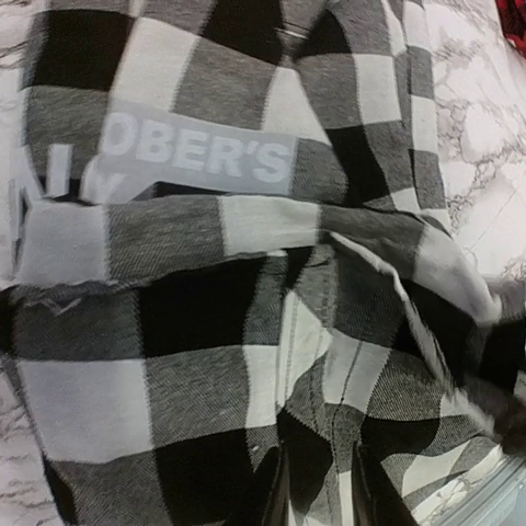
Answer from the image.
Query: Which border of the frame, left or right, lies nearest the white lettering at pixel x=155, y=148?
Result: left
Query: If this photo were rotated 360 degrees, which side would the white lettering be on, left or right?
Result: left
